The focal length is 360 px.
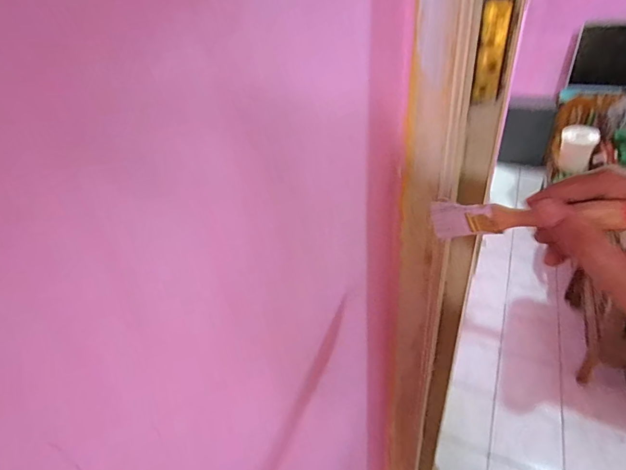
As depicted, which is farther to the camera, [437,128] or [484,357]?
[484,357]

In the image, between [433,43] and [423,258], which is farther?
[423,258]

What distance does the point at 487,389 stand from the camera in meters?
1.90

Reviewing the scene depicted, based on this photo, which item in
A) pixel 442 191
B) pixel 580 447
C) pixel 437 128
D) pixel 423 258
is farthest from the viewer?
pixel 580 447

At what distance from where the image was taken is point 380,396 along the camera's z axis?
0.54m

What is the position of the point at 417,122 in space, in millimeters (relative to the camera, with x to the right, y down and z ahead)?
(102, -108, 343)

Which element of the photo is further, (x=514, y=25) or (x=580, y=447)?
(x=580, y=447)

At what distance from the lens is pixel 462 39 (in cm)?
29.3

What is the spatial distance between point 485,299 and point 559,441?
76.7cm

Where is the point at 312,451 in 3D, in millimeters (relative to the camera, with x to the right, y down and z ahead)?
(1, 193, 323)

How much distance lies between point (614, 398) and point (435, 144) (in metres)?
2.13

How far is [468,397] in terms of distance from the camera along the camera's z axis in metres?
1.86

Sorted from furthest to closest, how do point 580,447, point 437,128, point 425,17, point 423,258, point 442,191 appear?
point 580,447 > point 423,258 > point 442,191 > point 437,128 > point 425,17

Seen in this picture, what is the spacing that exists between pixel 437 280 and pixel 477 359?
5.949 feet

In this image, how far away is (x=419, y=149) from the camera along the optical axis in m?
0.36

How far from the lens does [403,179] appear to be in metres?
0.38

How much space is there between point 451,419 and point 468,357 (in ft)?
1.11

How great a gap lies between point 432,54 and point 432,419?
77.0 centimetres

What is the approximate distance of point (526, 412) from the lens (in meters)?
1.86

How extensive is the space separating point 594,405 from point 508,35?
2.14 m

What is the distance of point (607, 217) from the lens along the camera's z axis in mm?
198

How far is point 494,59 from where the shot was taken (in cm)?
38.0

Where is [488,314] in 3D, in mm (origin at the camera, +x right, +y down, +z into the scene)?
(1062, 476, 2116)
